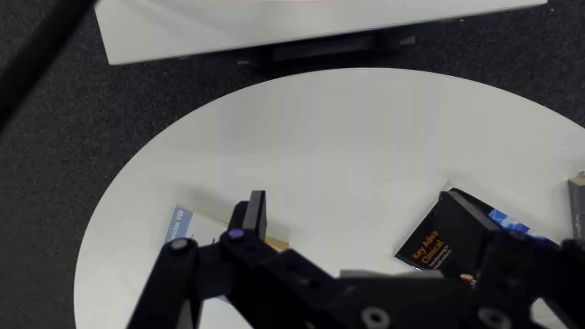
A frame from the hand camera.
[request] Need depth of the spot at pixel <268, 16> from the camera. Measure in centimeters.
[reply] 46.1cm
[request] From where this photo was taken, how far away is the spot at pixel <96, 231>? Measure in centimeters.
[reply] 61.4cm
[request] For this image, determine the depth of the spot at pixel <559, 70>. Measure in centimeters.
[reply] 108.0cm
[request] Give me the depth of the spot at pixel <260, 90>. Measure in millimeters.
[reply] 491mm
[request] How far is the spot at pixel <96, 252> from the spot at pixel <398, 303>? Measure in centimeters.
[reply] 70.2cm
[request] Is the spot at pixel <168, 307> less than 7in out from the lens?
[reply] yes
